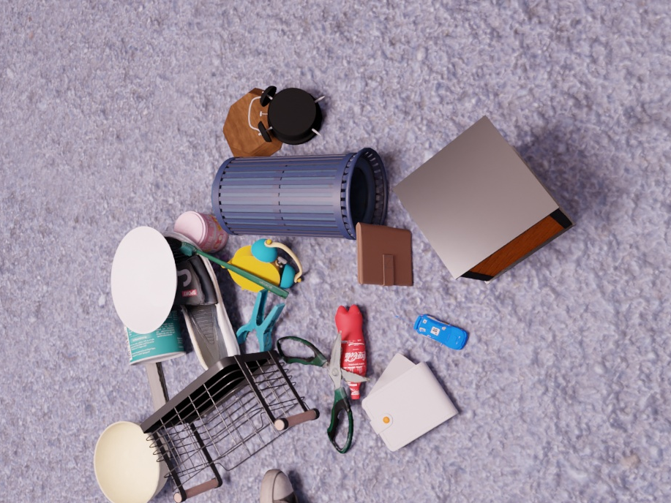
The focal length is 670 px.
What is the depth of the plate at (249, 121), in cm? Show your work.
Opposite edges: (247, 93), (268, 156)
True size across the line of sight: about 11.5 cm
Apparent size = sqrt((268 - 247)^2 + (156 - 93)^2) = 66 px
Depth = focal length * true size / apparent size = 670 * 11.5 / 66 = 116.7 cm
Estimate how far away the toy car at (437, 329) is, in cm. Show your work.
Opposite edges: (414, 321), (466, 342)
True size across the line of sight: about 8.0 cm
Apparent size = sqrt((466 - 414)^2 + (342 - 321)^2) = 56 px
Depth = focal length * true size / apparent size = 670 * 8.0 / 56 = 95.7 cm
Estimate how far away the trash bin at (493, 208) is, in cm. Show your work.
Opposite edges: (436, 152), (520, 261)
True size across the line of sight: about 17.8 cm
Apparent size = sqrt((520 - 436)^2 + (261 - 152)^2) = 138 px
Depth = focal length * true size / apparent size = 670 * 17.8 / 138 = 86.4 cm
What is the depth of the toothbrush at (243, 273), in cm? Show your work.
Opposite edges: (181, 246), (288, 293)
True size across the line of sight: about 18.8 cm
Apparent size = sqrt((288 - 181)^2 + (293 - 246)^2) = 117 px
Depth = focal length * true size / apparent size = 670 * 18.8 / 117 = 107.7 cm
